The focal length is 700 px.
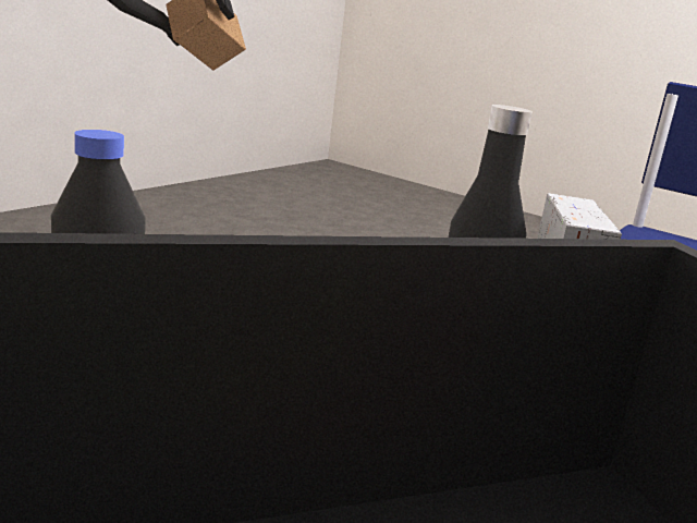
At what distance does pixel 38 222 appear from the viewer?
2.705 meters

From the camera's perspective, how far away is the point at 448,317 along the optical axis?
1.308 feet

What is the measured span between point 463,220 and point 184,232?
2388 mm

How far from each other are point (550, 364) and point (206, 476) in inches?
8.57

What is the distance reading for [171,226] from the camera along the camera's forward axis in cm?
285.8

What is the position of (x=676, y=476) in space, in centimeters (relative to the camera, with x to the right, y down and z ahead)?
(20.9, 13.7, 43.6)

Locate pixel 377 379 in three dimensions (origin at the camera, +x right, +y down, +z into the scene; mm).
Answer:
(16, 67, 398)

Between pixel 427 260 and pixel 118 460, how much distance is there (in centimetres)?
19.0

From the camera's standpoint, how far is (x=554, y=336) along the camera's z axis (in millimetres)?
431

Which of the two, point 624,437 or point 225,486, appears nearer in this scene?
point 225,486

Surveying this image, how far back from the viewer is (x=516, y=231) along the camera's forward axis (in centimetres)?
52.4

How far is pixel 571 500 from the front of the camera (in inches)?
17.77

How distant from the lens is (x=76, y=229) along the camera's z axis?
0.460 m

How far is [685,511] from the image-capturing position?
1.409 feet

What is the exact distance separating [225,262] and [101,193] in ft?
0.533

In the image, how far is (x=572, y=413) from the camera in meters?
0.461

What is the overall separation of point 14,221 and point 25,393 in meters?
2.599

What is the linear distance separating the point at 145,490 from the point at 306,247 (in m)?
0.154

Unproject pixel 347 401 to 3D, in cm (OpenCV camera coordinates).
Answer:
(0.0, 7.9, 39.7)
